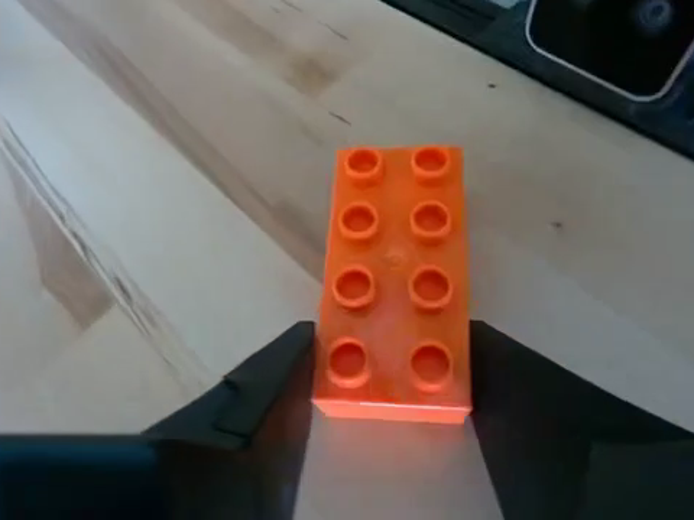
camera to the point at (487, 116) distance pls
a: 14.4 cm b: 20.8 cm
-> a
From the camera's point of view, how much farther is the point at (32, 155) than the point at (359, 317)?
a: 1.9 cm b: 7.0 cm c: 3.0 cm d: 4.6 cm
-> b
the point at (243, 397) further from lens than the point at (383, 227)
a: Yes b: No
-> b
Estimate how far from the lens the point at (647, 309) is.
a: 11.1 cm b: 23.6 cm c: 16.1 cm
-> a
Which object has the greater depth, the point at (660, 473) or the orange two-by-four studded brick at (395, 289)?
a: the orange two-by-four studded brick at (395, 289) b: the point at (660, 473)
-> a
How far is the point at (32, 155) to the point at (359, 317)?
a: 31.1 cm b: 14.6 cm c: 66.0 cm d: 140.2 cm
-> b
